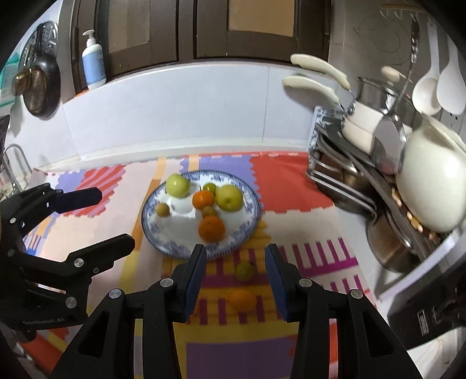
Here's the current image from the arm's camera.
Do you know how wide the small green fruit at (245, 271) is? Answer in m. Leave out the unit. 0.03
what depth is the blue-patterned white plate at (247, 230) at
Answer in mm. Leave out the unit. 289
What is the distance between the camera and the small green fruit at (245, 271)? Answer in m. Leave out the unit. 0.23
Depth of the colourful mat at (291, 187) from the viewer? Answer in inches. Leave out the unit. 15
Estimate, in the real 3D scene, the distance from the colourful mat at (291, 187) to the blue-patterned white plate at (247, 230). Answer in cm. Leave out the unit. 16
